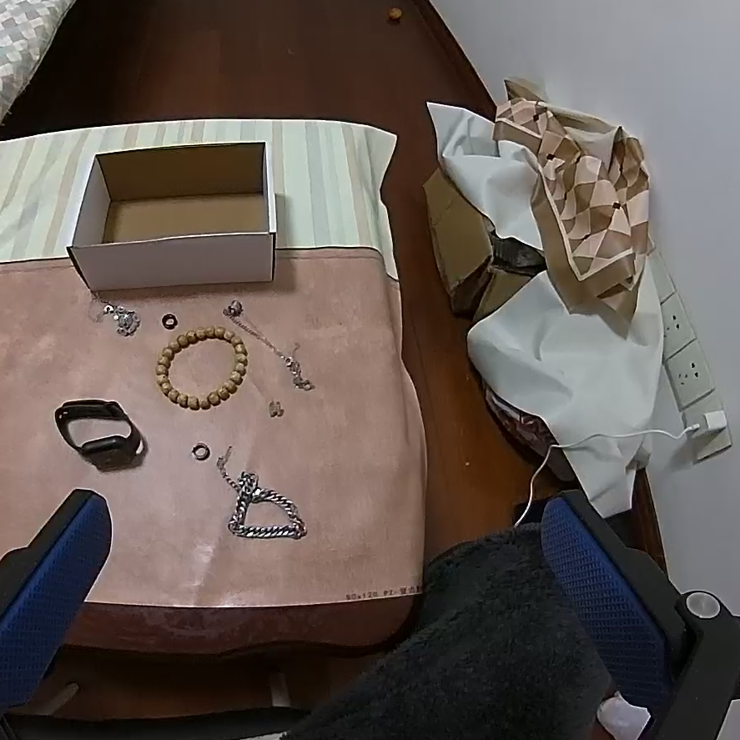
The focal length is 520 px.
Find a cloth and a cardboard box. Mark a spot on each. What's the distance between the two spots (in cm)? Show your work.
Cloth: at (578, 369), depth ≈ 77.4 cm
Cardboard box: at (462, 248), depth ≈ 91.8 cm
Difference in the image plane ≈ 27.3 cm
Depth difference = 91.8 - 77.4 = 14.4 cm
Total distance = sqrt(difference in the image plane^2 + depth difference^2) = sqrt(27.3^2 + 14.4^2) = 30.9 cm
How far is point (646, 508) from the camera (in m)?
0.789
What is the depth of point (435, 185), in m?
1.018
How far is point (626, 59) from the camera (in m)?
0.720
